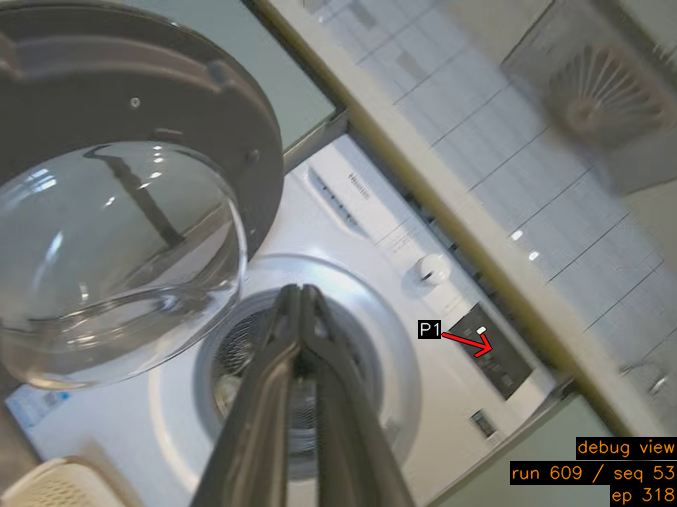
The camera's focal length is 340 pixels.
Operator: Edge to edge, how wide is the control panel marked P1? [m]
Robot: 0.069
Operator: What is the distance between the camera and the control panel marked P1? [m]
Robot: 0.568
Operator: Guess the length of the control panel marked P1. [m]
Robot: 0.145
